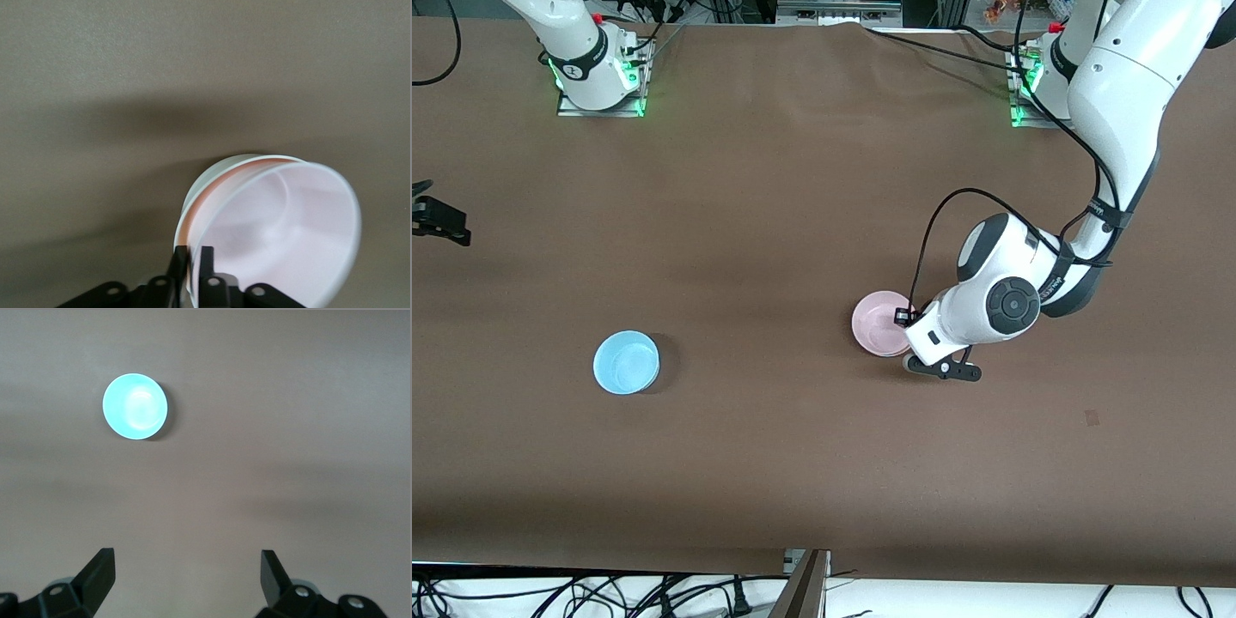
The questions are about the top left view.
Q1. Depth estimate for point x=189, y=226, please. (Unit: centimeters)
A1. roughly 17.9 centimeters

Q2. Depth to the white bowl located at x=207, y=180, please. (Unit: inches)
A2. roughly 7.2 inches

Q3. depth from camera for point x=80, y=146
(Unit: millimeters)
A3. roughly 180 millimeters

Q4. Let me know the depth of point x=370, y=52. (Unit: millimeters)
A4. roughly 209 millimeters

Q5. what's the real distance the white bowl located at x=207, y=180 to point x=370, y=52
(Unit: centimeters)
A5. roughly 16.4 centimeters

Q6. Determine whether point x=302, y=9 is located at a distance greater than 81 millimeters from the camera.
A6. yes

